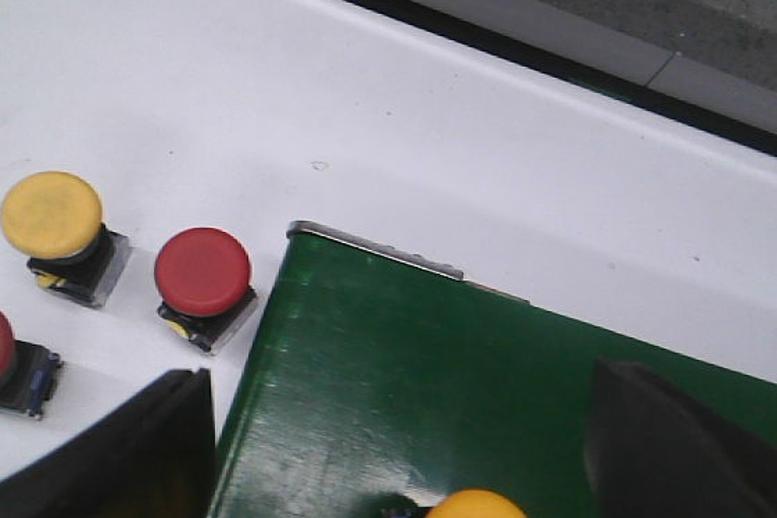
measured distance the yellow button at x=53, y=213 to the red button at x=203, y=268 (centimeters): 6.4
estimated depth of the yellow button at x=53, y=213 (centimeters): 27.9
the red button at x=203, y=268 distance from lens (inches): 11.1
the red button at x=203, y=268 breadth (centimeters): 3.8
